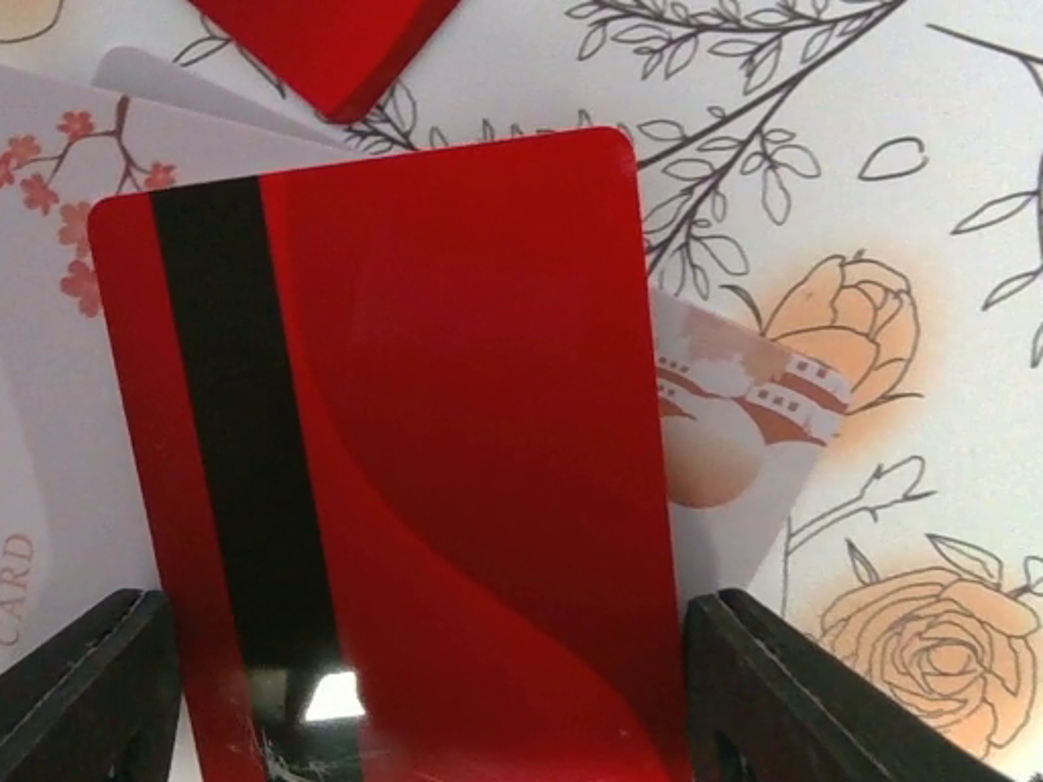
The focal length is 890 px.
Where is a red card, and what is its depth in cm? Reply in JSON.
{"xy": [373, 312], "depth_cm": 8.5}
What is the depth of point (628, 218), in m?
0.082
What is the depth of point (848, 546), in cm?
9.6
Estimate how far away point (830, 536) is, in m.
0.096
